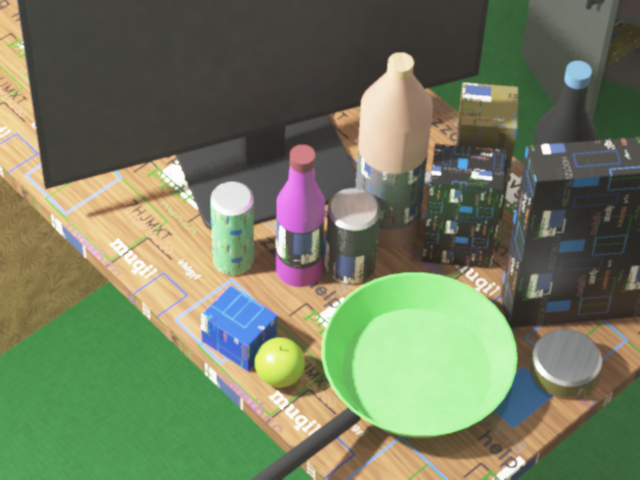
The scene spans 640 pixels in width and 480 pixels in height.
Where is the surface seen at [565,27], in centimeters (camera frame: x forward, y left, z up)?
(367.1, -48.7, 42.1)

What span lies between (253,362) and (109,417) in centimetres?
111.0

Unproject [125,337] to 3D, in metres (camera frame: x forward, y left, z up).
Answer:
(3.465, 0.364, -0.182)

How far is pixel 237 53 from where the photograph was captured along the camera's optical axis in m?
2.29

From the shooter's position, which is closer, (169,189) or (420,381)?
(420,381)

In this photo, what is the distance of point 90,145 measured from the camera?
232.9 centimetres

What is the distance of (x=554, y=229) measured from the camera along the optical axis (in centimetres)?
219.7

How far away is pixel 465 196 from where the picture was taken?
2.30 m

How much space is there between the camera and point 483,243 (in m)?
2.37

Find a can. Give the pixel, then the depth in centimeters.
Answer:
(232,228), 231.0 centimeters

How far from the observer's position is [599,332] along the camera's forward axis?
235.5 cm

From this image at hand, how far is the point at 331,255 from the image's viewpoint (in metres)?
2.36

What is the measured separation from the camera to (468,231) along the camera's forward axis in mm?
2352

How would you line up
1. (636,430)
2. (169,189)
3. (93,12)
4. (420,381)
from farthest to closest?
(636,430)
(169,189)
(420,381)
(93,12)

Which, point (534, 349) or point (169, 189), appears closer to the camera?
point (534, 349)

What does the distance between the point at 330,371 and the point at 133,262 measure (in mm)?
318

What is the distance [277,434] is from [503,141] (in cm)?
46.6

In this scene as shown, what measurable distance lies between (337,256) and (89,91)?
1.234 ft
